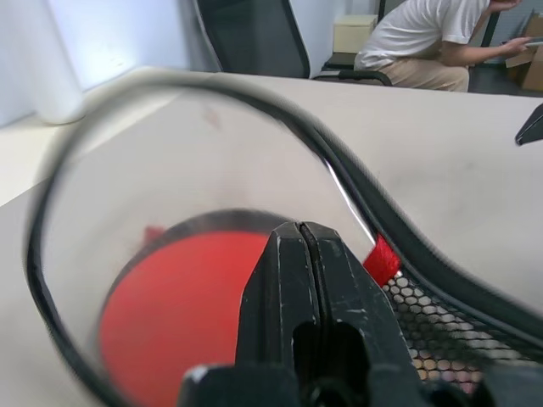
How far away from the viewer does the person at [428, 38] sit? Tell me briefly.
Approximately 140.6 centimeters.
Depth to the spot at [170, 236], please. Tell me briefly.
26.2 centimeters or so.
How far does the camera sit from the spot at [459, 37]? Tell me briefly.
Roughly 129.6 centimeters from the viewpoint.
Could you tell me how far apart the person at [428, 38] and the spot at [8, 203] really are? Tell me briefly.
I get 158.8 centimeters.
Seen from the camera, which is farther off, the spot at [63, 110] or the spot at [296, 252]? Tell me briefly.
That's the spot at [63, 110].
